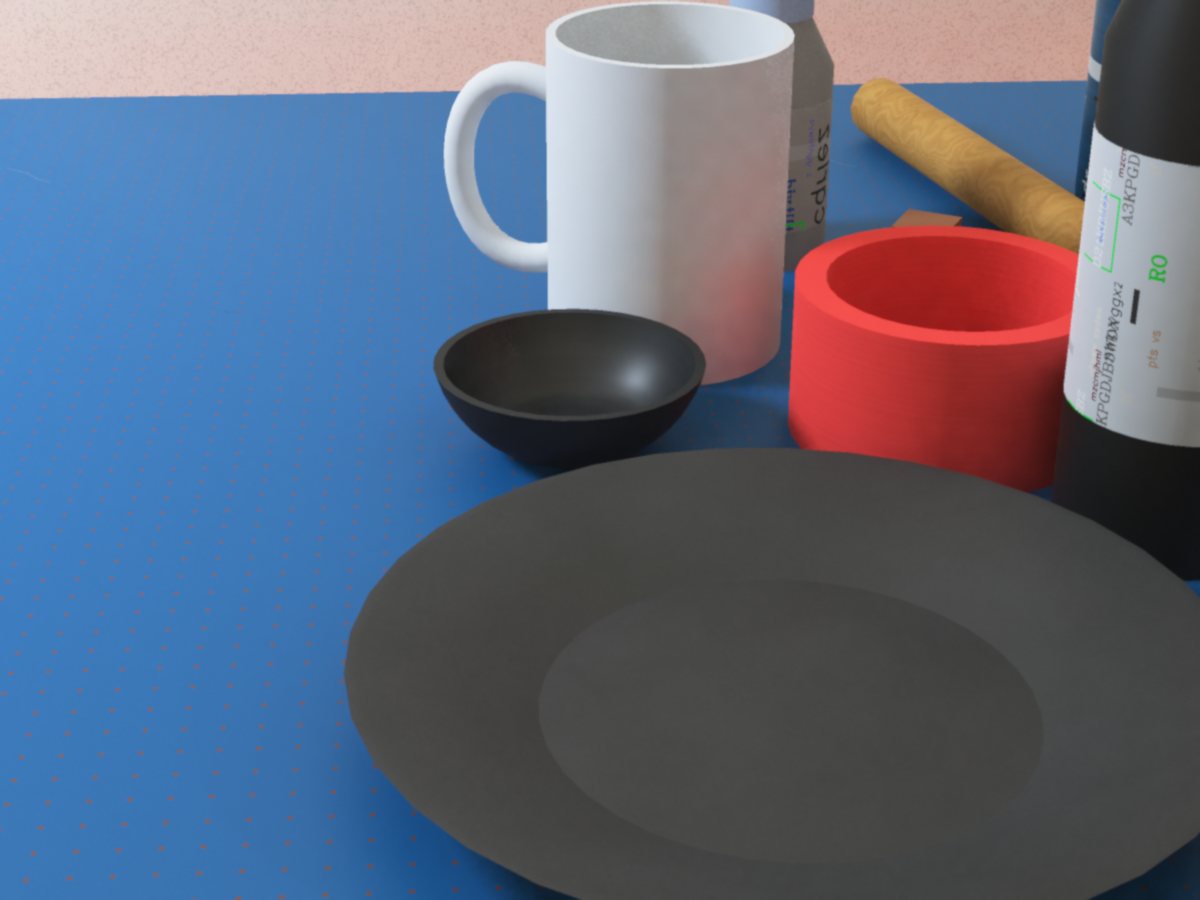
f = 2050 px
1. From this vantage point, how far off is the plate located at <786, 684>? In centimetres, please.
~49.5 centimetres.
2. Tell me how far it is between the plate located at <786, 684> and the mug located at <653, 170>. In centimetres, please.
~19.4 centimetres.
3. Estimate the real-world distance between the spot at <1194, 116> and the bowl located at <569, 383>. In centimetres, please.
~22.1 centimetres.
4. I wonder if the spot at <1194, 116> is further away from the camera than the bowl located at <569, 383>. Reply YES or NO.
NO.
